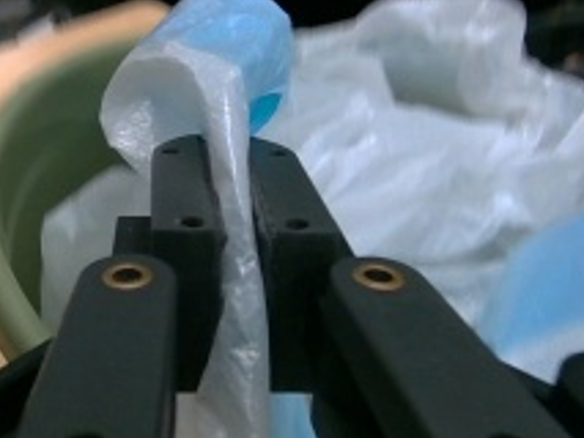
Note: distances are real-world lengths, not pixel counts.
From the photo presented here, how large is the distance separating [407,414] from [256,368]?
1.49 inches

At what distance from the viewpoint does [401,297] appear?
0.075 meters

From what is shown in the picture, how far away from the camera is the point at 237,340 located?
93 mm

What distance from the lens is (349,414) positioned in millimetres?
76

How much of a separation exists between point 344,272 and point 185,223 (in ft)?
0.084

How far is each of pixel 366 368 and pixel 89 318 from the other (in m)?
0.031

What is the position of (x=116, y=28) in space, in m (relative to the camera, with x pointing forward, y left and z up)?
(0.657, 0.201, 0.220)

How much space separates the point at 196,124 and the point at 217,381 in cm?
6.3

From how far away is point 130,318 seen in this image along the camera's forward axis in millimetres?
65

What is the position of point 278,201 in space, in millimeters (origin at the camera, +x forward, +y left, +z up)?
(97, 3, 3)

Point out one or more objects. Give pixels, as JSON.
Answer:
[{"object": "bag", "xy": [453, 83]}]

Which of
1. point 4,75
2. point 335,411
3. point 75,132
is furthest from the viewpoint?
point 4,75

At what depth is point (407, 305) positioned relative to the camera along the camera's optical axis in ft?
0.240

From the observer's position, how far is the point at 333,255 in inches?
3.54

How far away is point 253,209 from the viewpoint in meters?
0.101

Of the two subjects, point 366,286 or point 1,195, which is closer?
point 366,286

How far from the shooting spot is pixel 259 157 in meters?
0.119

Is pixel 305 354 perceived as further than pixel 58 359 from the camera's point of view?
Yes
